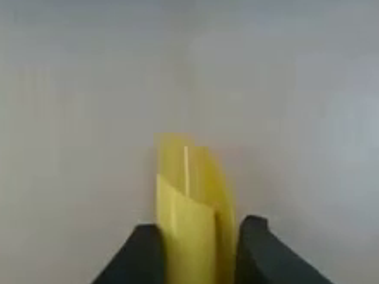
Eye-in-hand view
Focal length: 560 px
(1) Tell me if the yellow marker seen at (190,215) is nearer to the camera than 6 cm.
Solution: no
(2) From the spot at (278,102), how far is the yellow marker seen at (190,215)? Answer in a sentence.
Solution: It's about 2.9 cm.
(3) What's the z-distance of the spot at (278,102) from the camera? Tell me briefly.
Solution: 10.9 cm or so.
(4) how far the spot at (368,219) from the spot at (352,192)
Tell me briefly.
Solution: 0.6 cm
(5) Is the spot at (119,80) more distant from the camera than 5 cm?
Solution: yes
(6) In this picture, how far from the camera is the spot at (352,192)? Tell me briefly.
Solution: About 10.6 cm from the camera.
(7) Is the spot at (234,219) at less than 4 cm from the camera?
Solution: no
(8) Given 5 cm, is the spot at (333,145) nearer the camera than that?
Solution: no
